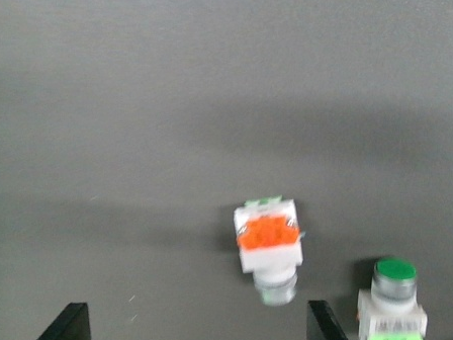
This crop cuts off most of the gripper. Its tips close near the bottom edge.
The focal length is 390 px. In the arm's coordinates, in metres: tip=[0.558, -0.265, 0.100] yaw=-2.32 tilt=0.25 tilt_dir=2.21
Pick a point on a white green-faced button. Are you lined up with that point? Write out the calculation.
White green-faced button: at (392, 306)
Where the gripper would land: (215, 222)
Gap right in the picture: about 0.114 m
Gap up in the picture: about -0.048 m
Picture right, in the arm's axes = (cos(yaw), sin(yaw)) = (cos(-2.32), sin(-2.32)) = (-0.681, -0.732)
Picture up, in the arm's axes = (-sin(yaw), cos(yaw)) = (0.732, -0.681)
Move = gap right * picture right + gap up * picture up = 0.114 * (-0.681, -0.732) + (-0.048) * (0.732, -0.681) = (-0.113, -0.051) m
Goal = tip + move = (0.558, -0.265) + (-0.113, -0.051) = (0.445, -0.316) m
Distance to move = sqrt((-0.113)^2 + (-0.051)^2) = 0.124 m
Lined up (within 0.02 m)? 0.124 >= 0.02, so no
